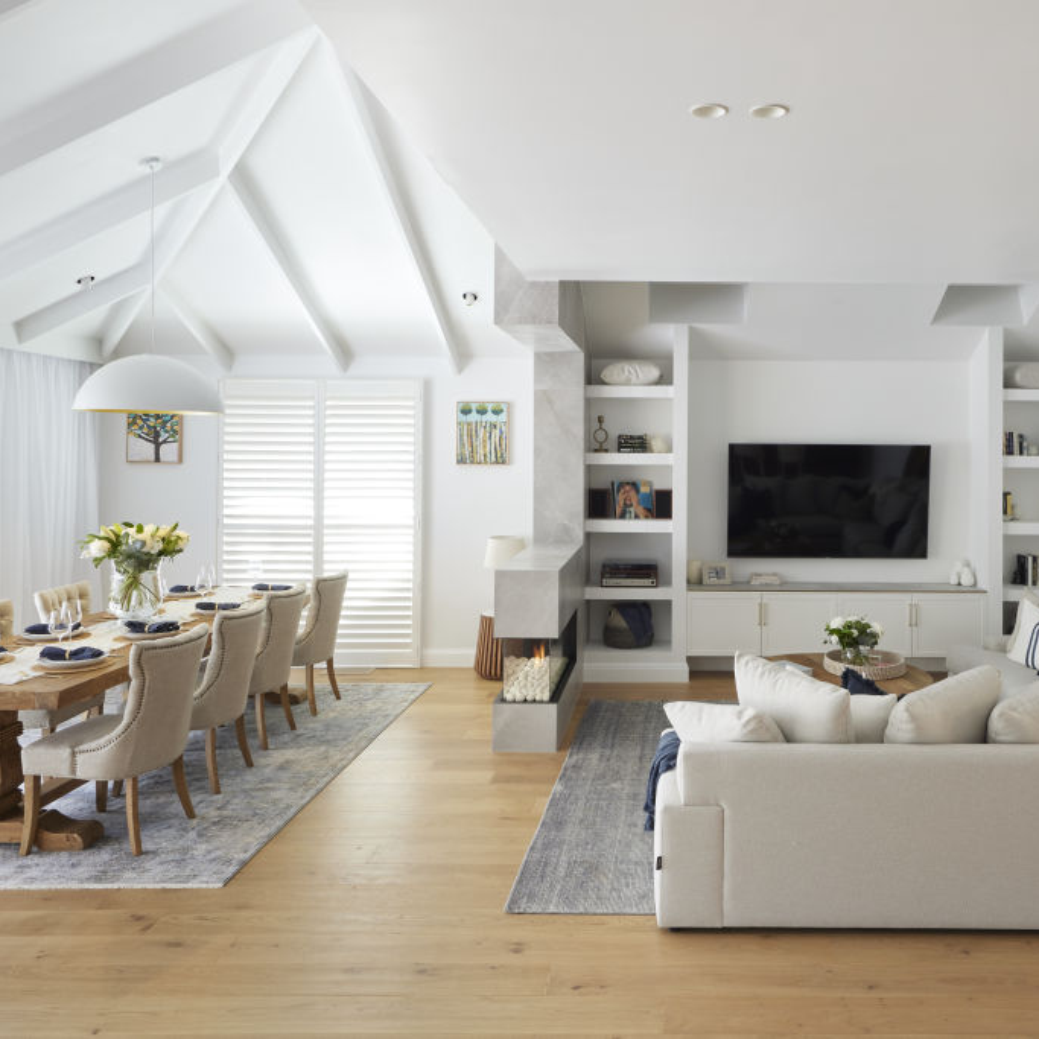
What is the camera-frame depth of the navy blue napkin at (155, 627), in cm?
504.3
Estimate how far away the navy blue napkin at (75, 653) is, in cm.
432.4
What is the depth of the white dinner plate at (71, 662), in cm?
421.5
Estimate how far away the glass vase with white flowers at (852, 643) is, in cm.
557.4
